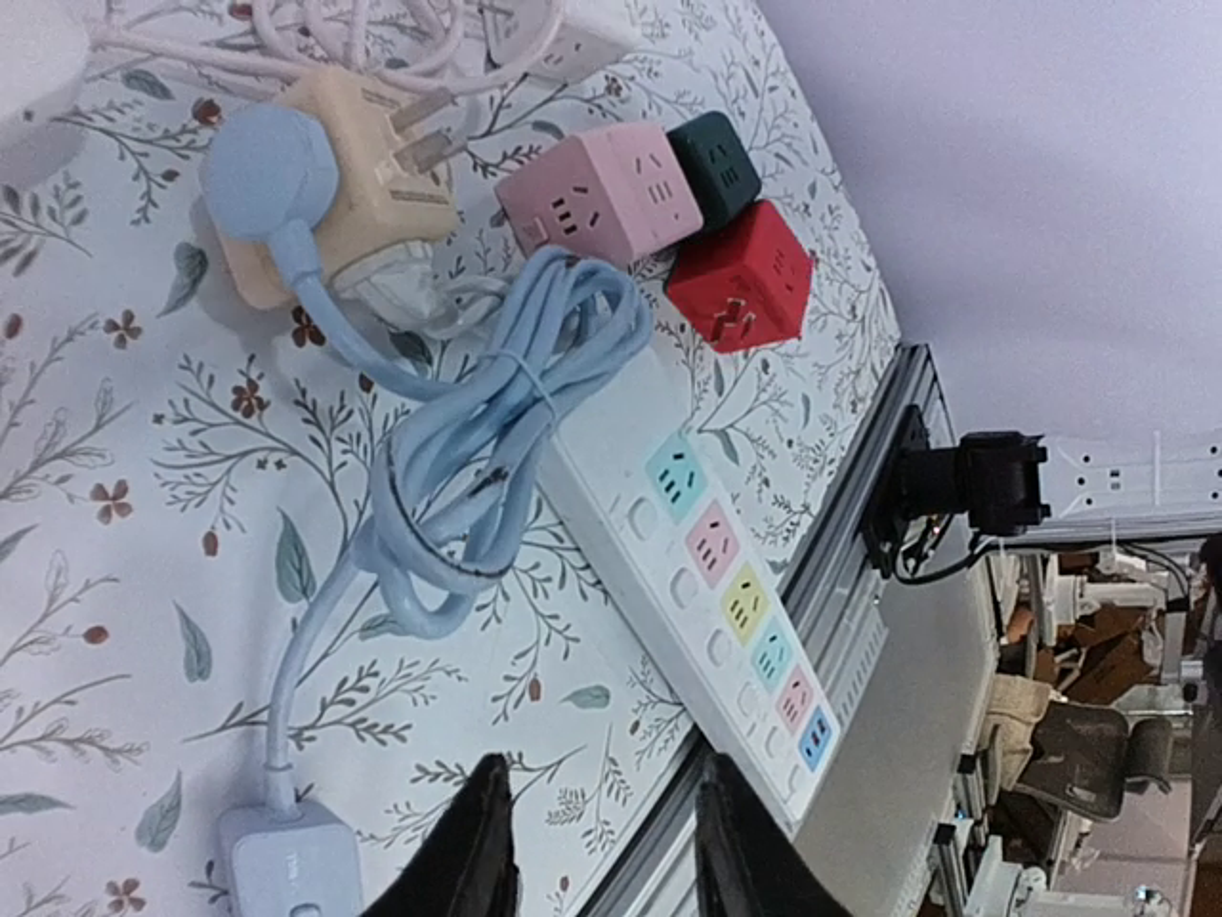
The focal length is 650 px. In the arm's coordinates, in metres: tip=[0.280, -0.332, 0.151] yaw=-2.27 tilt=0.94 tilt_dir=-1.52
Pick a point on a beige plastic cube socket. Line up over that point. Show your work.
Beige plastic cube socket: pixel (388, 205)
Where the gripper would land: (299, 653)
Offset right in the image ≈ -0.007 m (as if seen from straight overhead; perspective puts the point's pixel right of the landing spot)
Offset up in the image ≈ 0.127 m
Image right, in the arm's axes = (cos(yaw), sin(yaw)) = (cos(-2.27), sin(-2.27)) = (-0.644, -0.765)
Image up, in the arm's axes = (-sin(yaw), cos(yaw)) = (0.765, -0.644)
Move = offset right × image right + offset up × image up = -0.007 × (-0.644, -0.765) + 0.127 × (0.765, -0.644) = (0.102, -0.076) m
Goal = tip + move = (0.280, -0.332) + (0.102, -0.076) = (0.382, -0.408) m
Distance to move = √(0.102² + (-0.076)²) = 0.127 m
Lined up to begin with (within 0.02 m)? 0.127 ≥ 0.02, so no
